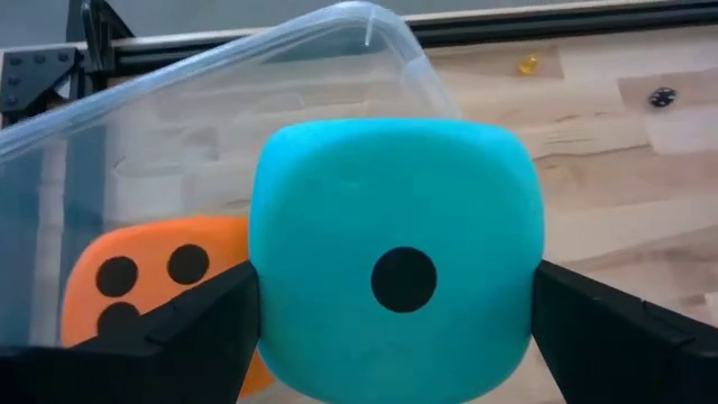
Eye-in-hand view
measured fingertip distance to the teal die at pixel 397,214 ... 2.5 cm
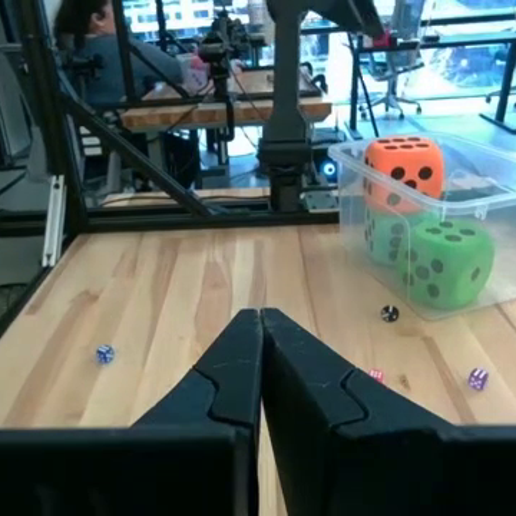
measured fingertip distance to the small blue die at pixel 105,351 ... 42.6 cm
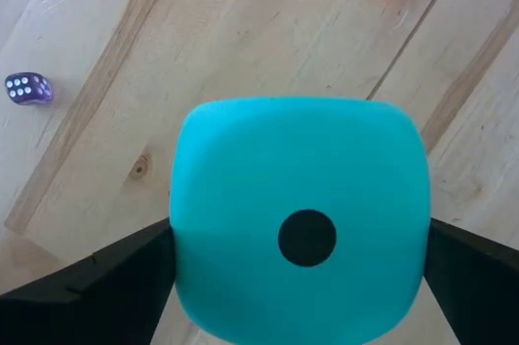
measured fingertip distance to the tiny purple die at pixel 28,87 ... 14.6 cm
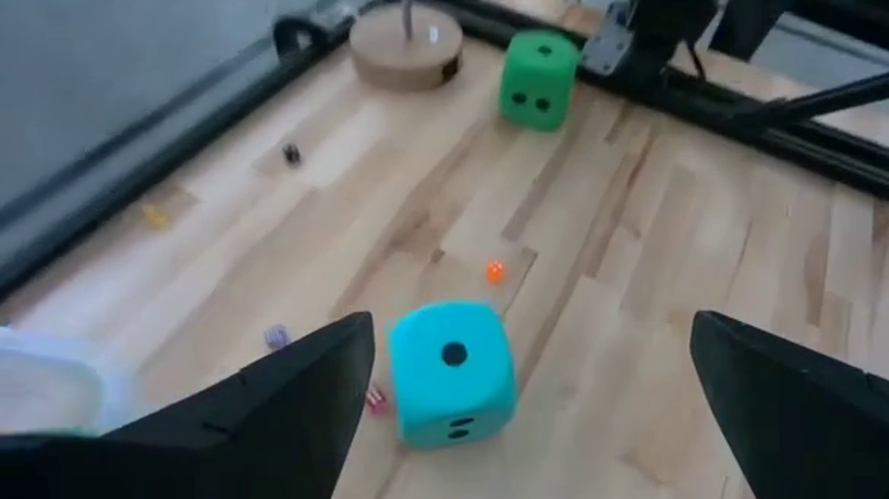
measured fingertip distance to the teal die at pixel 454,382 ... 22.0 cm
